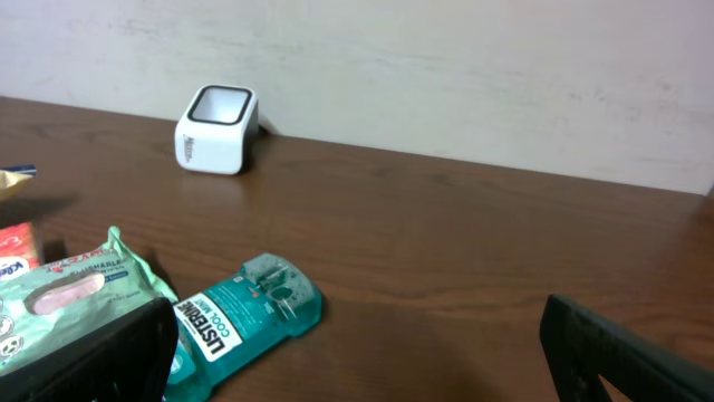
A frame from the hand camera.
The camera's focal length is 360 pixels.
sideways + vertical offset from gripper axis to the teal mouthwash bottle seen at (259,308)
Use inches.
It's 2.7 inches left and 4.3 inches down.

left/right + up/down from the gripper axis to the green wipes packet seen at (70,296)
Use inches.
Shift 7.7 inches left and 3.6 inches down.

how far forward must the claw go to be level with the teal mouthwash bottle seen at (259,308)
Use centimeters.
13.4 centimeters in the pointing direction.

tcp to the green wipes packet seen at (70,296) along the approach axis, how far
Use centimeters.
About 12.4 centimeters along the axis.

